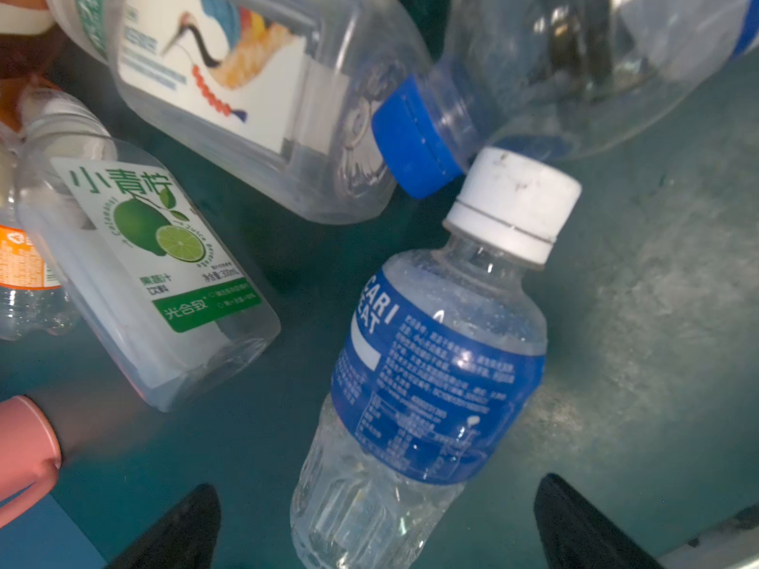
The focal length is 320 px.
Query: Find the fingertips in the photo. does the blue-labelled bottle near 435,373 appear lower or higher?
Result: higher
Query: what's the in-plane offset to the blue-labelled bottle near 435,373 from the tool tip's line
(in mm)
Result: right 19, then up 32
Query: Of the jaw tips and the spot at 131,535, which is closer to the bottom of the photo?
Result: the spot at 131,535
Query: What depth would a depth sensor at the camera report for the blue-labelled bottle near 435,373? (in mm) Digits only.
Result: 89
